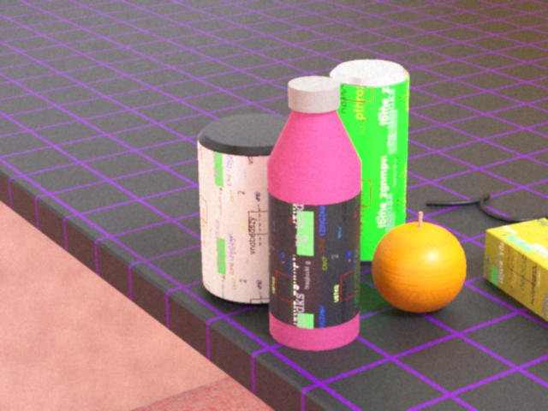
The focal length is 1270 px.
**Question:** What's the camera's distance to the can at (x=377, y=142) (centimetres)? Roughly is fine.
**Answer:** 84 cm from the camera.

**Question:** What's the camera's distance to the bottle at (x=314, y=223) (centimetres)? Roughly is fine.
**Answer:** 74 cm from the camera.

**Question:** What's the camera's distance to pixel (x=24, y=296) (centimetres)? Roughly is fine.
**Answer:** 197 cm from the camera.

